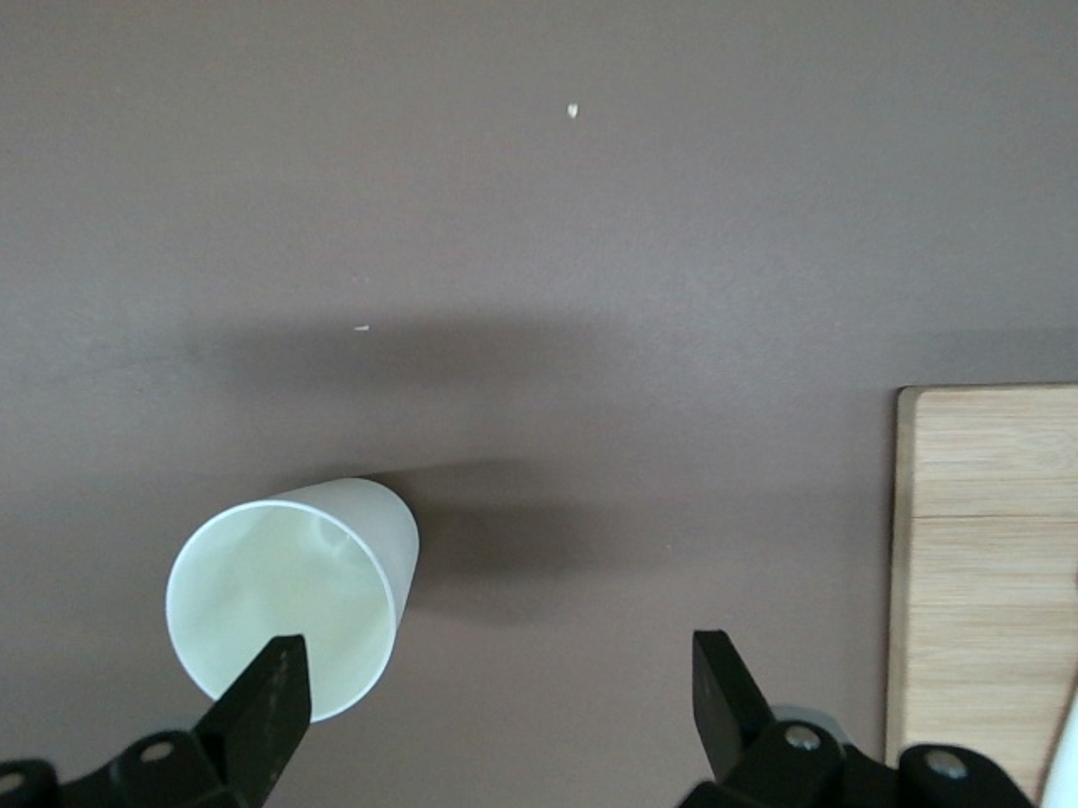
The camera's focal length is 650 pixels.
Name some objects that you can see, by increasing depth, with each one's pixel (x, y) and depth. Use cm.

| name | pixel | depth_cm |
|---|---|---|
| wooden cutting board | [984, 642] | 27.2 |
| white cup | [332, 564] | 28.6 |

